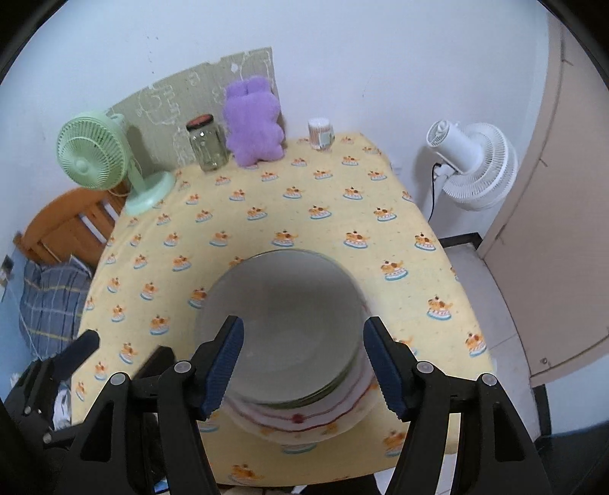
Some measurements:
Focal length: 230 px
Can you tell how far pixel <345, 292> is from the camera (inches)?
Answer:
Seen from the camera, pixel <345, 292> lies at a depth of 6.6 in.
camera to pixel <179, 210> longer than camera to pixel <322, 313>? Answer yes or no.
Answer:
yes
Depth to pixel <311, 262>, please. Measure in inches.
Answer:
The camera is separated from pixel <311, 262> by 7.5 in.
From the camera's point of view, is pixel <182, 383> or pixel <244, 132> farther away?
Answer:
Of pixel <244, 132> and pixel <182, 383>, the more distant from the viewpoint is pixel <244, 132>.
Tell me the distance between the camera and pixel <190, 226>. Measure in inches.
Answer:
The depth at pixel <190, 226> is 16.9 in.
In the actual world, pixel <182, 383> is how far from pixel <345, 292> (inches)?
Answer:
Pixel <182, 383> and pixel <345, 292> are 5.0 in apart.
